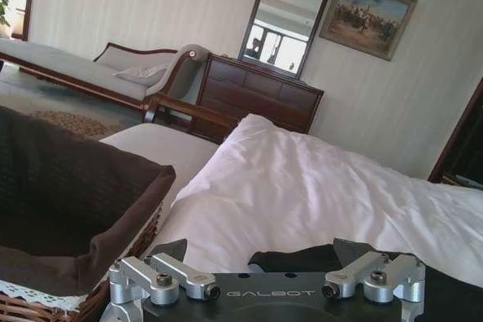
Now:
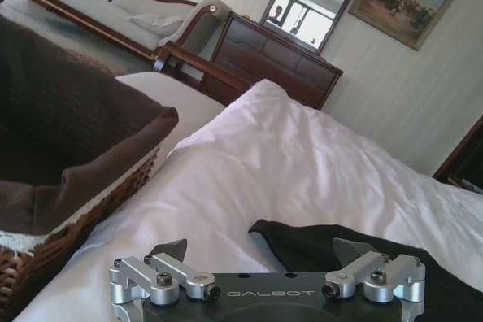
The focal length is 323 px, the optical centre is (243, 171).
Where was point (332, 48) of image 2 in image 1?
[310, 70]
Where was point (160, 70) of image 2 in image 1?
[152, 120]
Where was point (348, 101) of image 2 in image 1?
[334, 117]
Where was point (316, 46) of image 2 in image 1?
[295, 71]
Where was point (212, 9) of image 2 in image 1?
[192, 54]
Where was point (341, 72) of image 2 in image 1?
[322, 92]
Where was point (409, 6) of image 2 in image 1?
[374, 22]
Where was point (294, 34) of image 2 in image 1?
[273, 63]
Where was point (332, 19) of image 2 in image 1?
[306, 43]
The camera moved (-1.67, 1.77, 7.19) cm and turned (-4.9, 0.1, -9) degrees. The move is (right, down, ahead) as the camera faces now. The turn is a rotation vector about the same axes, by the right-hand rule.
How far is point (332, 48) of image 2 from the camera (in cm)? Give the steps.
In image 1: (310, 70)
Lens distortion: small
Without the rotation = (310, 70) rotated by (4.9, -0.1, 9) degrees = (329, 51)
Shift in x = 329 - 332 = -3 px, too small to triangulate
Estimated depth ~ 329.4 cm
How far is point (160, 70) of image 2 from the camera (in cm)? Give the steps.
In image 1: (152, 120)
Lens distortion: small
Without the rotation = (152, 120) rotated by (4.9, -0.1, 9) degrees = (161, 77)
Shift in y = 77 - 70 = 7 px, too small to triangulate
Estimated depth ~ 159.7 cm
